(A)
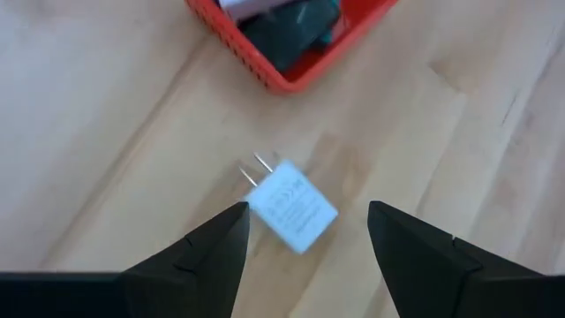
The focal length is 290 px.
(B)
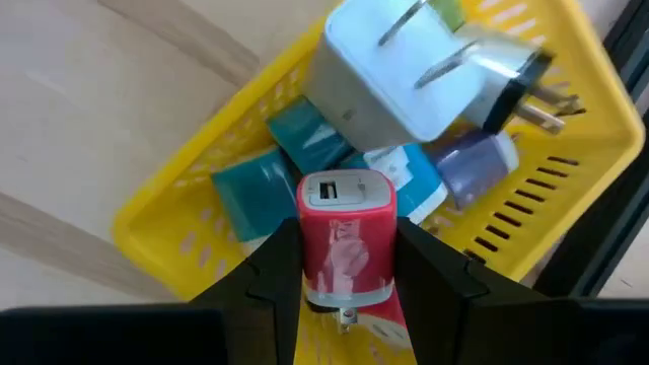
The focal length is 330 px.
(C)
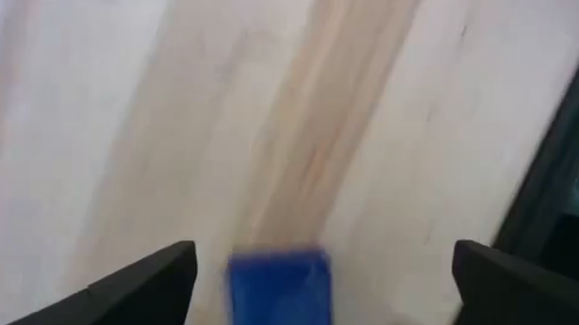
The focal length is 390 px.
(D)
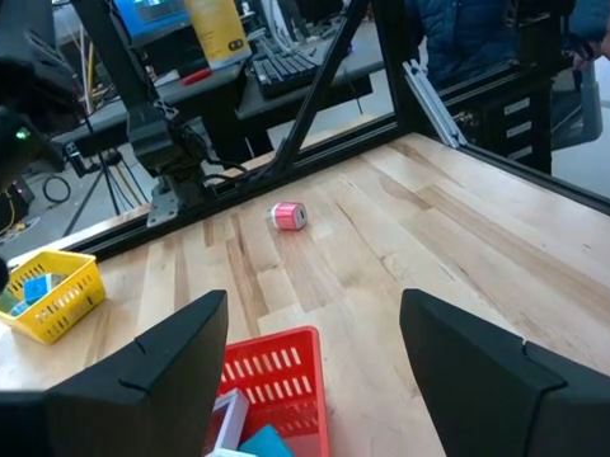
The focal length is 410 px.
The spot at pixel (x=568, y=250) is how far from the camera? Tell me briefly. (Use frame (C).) Close to 16 centimetres.
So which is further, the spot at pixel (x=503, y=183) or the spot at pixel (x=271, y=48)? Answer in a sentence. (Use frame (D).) The spot at pixel (x=271, y=48) is deeper.
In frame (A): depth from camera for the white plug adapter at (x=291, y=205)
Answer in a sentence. I'd say 17 centimetres.
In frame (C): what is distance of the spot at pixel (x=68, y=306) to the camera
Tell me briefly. Estimated at 7 centimetres.
